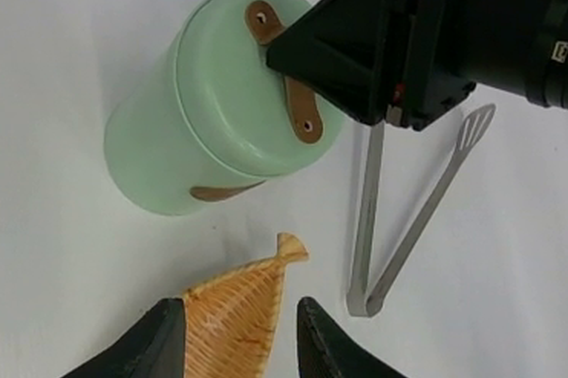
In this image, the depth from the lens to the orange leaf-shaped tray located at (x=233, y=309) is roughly 46.2cm.
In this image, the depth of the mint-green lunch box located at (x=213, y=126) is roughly 32.0cm.
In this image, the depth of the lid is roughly 32.1cm.
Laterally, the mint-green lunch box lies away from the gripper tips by 1.3cm to the left.
